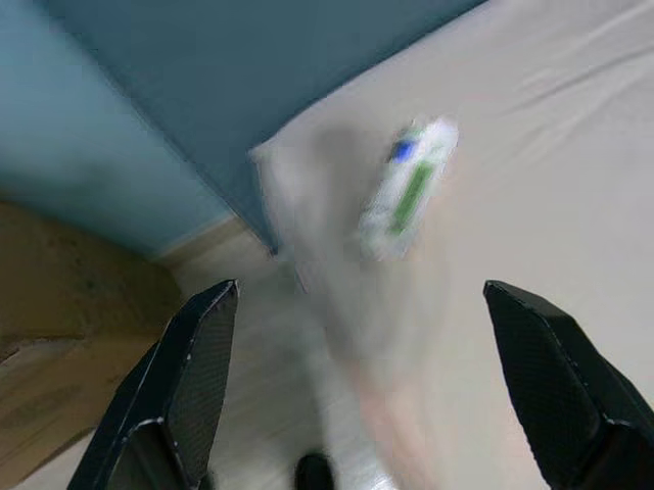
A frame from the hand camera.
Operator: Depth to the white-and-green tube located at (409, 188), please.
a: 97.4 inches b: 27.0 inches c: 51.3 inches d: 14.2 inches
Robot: d: 14.2 inches
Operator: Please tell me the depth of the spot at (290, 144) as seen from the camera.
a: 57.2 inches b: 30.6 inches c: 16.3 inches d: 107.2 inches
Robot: c: 16.3 inches
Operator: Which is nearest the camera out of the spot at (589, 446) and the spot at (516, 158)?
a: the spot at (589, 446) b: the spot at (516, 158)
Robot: a: the spot at (589, 446)
